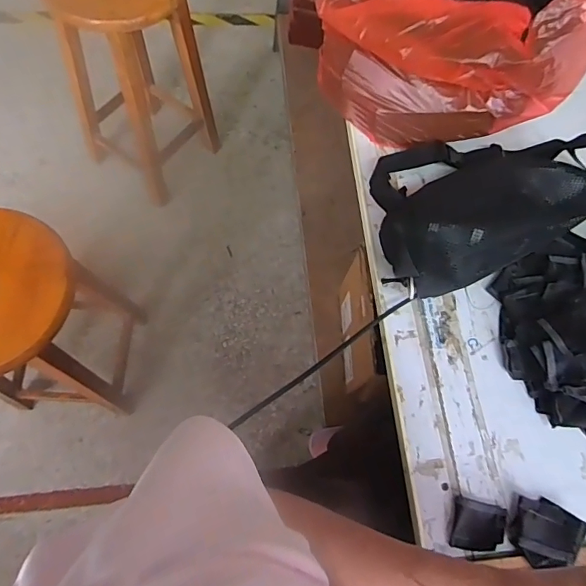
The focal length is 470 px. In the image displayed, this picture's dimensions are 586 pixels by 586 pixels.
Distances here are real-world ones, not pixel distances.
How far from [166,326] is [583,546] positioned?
3.511 feet

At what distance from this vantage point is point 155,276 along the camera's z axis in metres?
1.39

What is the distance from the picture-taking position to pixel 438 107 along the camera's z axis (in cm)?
59.5

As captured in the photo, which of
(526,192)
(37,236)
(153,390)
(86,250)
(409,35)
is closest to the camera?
(409,35)

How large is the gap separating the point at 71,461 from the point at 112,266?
21.70 inches

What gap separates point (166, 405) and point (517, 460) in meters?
0.97

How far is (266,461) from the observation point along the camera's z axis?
1231 mm

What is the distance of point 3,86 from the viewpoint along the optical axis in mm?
1528

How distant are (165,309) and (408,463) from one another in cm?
97.3

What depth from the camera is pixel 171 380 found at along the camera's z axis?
4.214ft

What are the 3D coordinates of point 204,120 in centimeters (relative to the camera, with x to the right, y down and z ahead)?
(-26.1, -50.6, 137.3)

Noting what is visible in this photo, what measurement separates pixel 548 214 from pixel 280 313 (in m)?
0.87

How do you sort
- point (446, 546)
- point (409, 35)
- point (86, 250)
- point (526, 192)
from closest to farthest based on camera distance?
point (446, 546)
point (409, 35)
point (526, 192)
point (86, 250)

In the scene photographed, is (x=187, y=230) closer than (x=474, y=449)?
No

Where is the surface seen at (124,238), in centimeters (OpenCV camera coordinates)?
(-53.0, -17.0, 147.0)

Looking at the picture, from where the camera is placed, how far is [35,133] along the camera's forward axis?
1.53m

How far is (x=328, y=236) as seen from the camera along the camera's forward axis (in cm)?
129.7

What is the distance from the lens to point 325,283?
129.1cm

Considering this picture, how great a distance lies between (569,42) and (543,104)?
0.491 ft

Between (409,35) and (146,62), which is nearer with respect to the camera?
(409,35)

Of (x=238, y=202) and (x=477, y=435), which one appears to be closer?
(x=477, y=435)

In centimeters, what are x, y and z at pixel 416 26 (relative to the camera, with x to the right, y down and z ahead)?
(14.3, -30.8, 54.1)

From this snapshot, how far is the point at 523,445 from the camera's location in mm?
521
